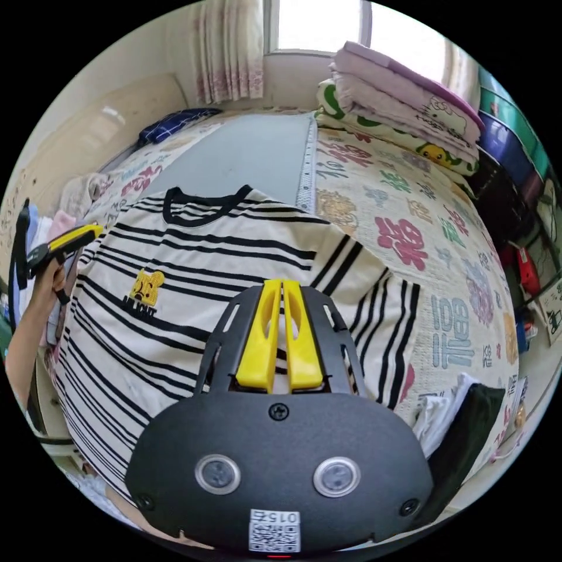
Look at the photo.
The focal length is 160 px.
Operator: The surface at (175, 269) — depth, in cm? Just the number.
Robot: 25.2
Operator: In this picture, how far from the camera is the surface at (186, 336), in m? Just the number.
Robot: 0.208
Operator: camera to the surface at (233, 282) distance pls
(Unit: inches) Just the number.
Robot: 9.6
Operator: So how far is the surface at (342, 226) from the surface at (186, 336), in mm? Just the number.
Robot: 349
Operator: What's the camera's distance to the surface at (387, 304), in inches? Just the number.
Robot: 10.0
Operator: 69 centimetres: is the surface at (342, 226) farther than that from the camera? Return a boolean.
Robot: false
